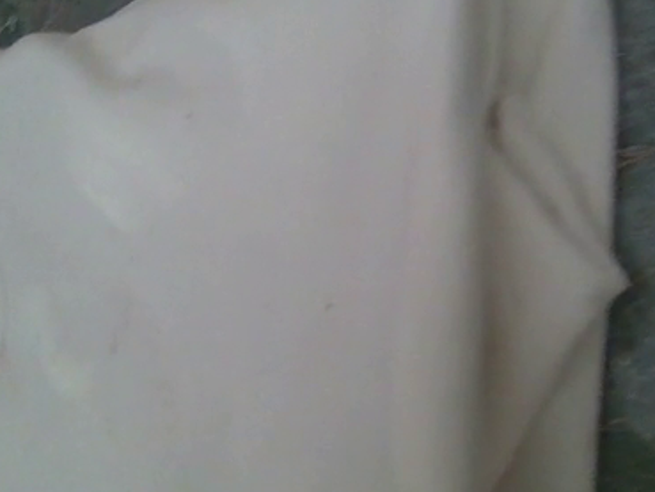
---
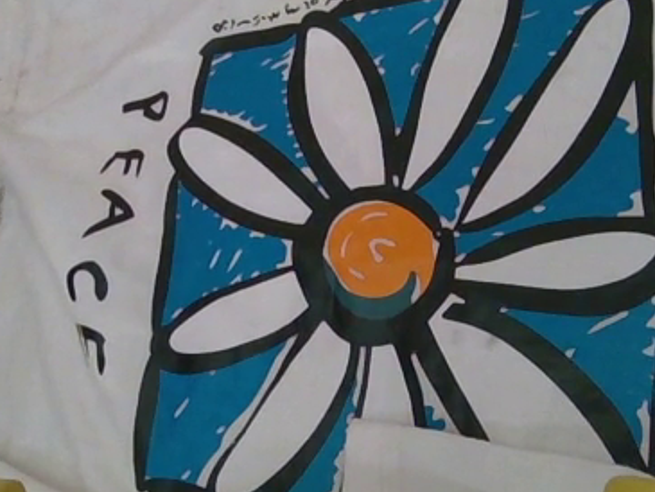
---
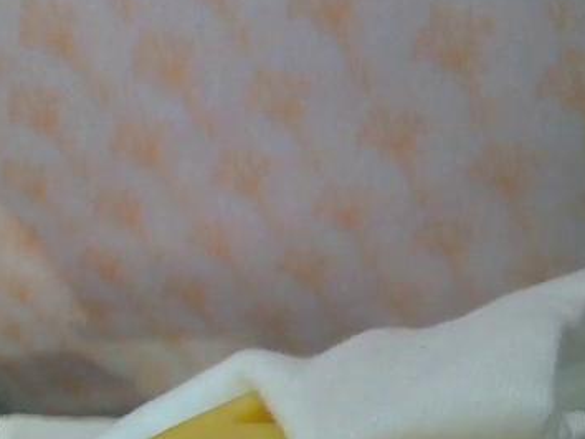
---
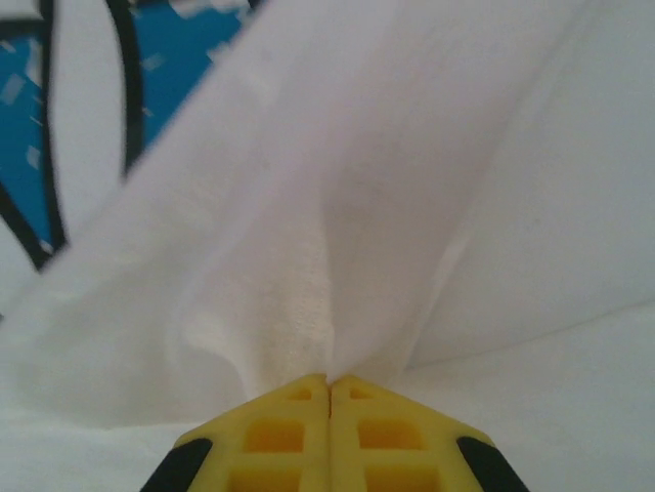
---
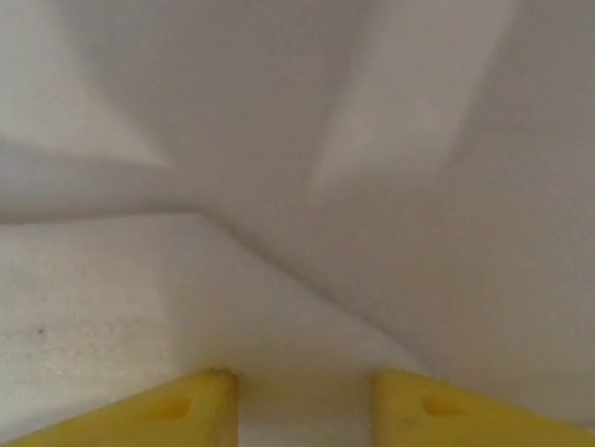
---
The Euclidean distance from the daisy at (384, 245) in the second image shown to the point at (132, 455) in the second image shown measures 13.5 centimeters.
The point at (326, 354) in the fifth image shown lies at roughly 10.9 centimeters from the camera.
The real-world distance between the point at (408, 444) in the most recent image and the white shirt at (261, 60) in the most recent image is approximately 5.2 centimeters.
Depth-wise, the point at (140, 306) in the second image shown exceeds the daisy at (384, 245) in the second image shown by 4.7 centimeters.
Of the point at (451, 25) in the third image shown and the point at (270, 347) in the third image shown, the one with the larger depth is the point at (270, 347) in the third image shown.
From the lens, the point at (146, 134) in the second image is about 34.0 centimeters away.
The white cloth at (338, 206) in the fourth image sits 10.3 centimeters from the camera.
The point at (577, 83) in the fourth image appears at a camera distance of 9.5 centimeters.
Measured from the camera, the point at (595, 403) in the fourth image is 10.6 centimeters away.
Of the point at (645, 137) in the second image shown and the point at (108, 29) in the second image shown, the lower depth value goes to the point at (645, 137) in the second image shown.
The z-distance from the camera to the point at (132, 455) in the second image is 28.5 centimeters.
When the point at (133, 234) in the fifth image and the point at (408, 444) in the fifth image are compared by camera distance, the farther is the point at (133, 234) in the fifth image.
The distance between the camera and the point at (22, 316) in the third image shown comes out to 80.6 centimeters.
